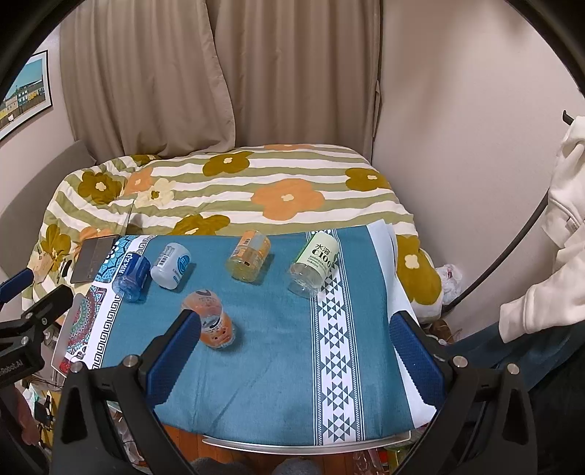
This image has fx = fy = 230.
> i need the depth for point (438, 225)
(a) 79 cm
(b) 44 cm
a
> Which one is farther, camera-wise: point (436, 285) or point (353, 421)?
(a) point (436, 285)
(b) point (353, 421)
a
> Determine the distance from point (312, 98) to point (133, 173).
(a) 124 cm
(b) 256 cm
a
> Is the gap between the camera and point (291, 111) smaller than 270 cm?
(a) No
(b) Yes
b
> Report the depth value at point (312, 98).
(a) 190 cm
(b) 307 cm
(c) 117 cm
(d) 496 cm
c
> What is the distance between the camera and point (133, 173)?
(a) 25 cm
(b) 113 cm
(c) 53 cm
b
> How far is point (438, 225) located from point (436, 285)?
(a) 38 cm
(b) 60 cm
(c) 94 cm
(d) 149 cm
a
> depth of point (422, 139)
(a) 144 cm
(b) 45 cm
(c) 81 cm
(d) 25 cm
c
